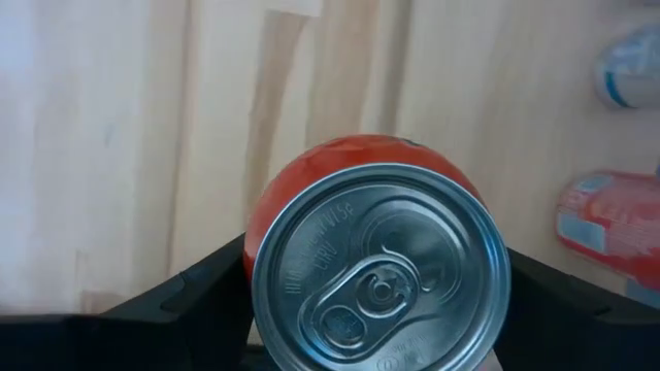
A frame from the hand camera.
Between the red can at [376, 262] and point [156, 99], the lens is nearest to the red can at [376, 262].
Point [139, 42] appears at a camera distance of 250 millimetres.
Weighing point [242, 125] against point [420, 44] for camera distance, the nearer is point [420, 44].
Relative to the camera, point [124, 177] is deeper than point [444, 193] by 193 millimetres.
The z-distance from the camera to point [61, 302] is 282 millimetres.
